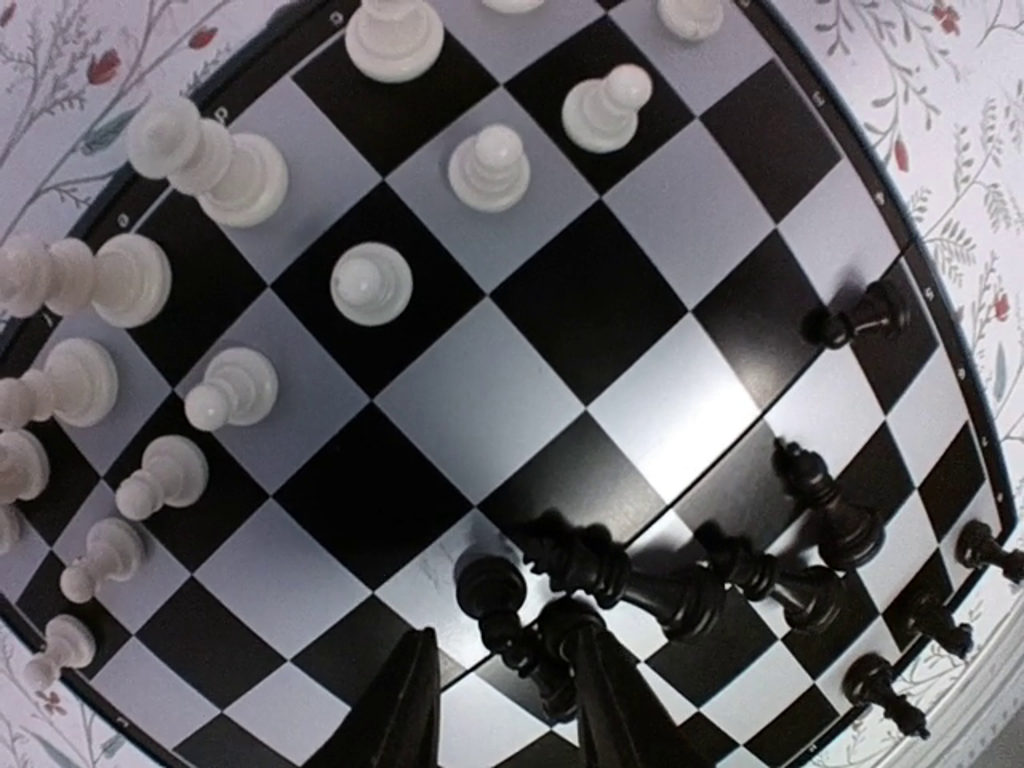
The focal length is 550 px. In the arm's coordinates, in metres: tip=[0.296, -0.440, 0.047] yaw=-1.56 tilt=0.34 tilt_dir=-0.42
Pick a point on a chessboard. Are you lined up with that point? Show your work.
Chessboard: at (599, 359)
Where the gripper would land: (501, 619)
Offset right in the picture ≈ 0.023 m
Offset up in the picture ≈ 0.052 m
Picture right, in the arm's axes = (cos(yaw), sin(yaw)) = (cos(-1.56), sin(-1.56)) = (0.011, -1.000)
Picture up, in the arm's axes = (-sin(yaw), cos(yaw)) = (1.000, 0.011)
Move = offset right · picture right + offset up · picture up = 0.023 · (0.011, -1.000) + 0.052 · (1.000, 0.011) = (0.052, -0.022) m
Goal = tip + move = (0.296, -0.440) + (0.052, -0.022) = (0.348, -0.462) m
Length of the move = √(0.052² + (-0.022)²) = 0.056 m
Lined up (within 0.02 m)? 0.056 ≥ 0.02, so no
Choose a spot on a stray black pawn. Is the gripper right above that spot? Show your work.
Stray black pawn: at (869, 679)
Where the gripper would land: (501, 619)
Offset right in the picture ≈ 0.124 m
Offset up in the picture ≈ -0.055 m
Picture right, in the arm's axes = (cos(yaw), sin(yaw)) = (cos(-1.56), sin(-1.56)) = (0.011, -1.000)
Picture up, in the arm's axes = (-sin(yaw), cos(yaw)) = (1.000, 0.011)
Move = offset right · picture right + offset up · picture up = 0.124 · (0.011, -1.000) + (-0.055) · (1.000, 0.011) = (-0.054, -0.125) m
Goal = tip + move = (0.296, -0.440) + (-0.054, -0.125) = (0.242, -0.565) m
Length of the move = √((-0.054)² + (-0.125)²) = 0.136 m
Lined up (within 0.02 m)? 0.136 ≥ 0.02, so no
